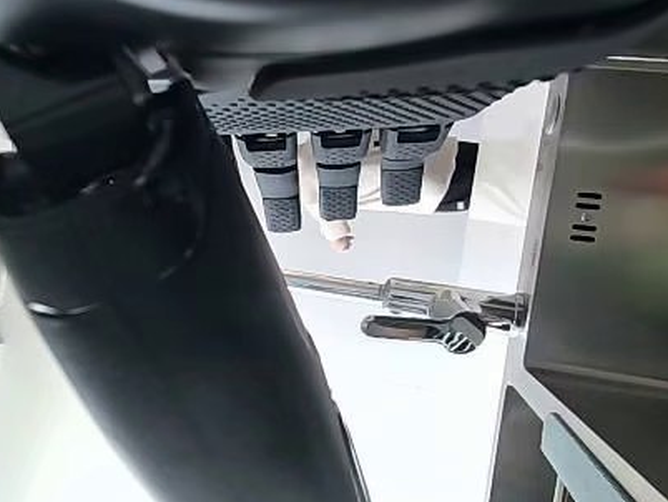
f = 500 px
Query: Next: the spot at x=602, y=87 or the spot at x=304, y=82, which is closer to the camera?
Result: spot at x=304, y=82
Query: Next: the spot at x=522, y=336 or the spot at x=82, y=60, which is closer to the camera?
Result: spot at x=82, y=60
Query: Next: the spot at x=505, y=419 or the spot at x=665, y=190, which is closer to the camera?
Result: spot at x=665, y=190
